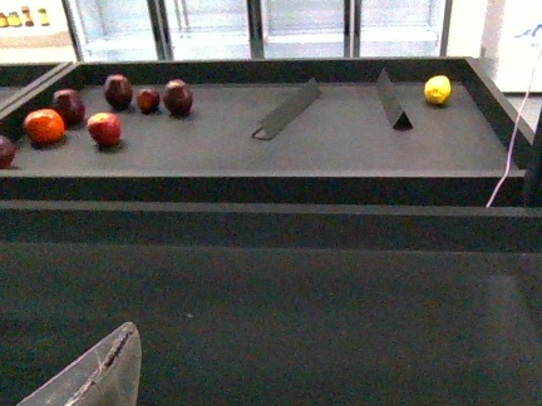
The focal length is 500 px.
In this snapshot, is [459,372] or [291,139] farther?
[291,139]

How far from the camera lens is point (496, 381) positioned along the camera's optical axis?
1.824 ft

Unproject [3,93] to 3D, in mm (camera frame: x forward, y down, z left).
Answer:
(1612, -337, 824)

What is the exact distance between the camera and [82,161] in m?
1.13

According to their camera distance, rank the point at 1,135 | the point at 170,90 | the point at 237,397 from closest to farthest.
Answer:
the point at 237,397 < the point at 1,135 < the point at 170,90

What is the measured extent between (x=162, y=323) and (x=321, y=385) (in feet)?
0.78

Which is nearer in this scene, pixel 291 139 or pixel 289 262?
pixel 289 262

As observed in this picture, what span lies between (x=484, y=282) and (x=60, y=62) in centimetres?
145.0

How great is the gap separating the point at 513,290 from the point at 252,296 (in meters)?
0.38

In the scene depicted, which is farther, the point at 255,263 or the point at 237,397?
the point at 255,263

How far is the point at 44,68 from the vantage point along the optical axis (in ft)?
5.30

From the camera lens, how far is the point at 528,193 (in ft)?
2.62

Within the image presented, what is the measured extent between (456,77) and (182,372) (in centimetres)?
121.1

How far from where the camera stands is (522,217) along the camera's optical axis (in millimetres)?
733

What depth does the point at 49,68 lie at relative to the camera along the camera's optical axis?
161.1cm

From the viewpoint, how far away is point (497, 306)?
2.191 feet

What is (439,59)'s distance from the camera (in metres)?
1.44

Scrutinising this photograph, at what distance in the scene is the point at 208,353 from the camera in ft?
2.06

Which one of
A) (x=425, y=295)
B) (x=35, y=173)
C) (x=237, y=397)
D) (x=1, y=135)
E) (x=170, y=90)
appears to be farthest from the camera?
(x=170, y=90)

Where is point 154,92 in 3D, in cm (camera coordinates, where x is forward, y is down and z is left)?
(138.1, -29.6, 30.9)

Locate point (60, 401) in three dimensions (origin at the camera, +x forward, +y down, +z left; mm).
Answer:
(77, 31, 32)

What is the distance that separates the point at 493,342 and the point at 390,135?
0.64 m

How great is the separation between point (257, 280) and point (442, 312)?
27.0 cm
